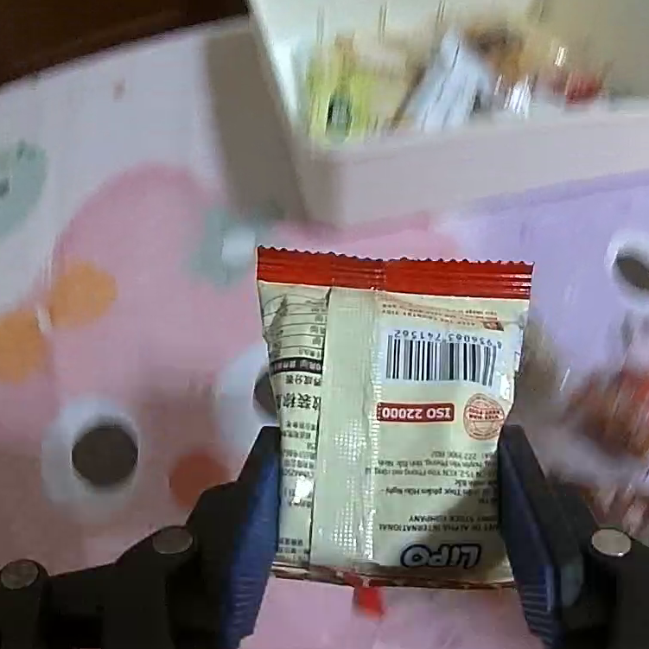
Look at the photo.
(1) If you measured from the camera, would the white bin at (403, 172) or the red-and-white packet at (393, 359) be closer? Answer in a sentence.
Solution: Looking at the white bin at (403, 172) and the red-and-white packet at (393, 359), the camera sits closer to the red-and-white packet.
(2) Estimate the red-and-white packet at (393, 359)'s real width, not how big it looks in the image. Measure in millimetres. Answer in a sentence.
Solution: The physical width of the red-and-white packet at (393, 359) comes out to 49 millimetres.
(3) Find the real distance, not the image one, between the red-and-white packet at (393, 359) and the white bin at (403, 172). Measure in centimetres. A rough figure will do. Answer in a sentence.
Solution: The white bin at (403, 172) lies at a distance from the red-and-white packet at (393, 359) of about 20 centimetres.
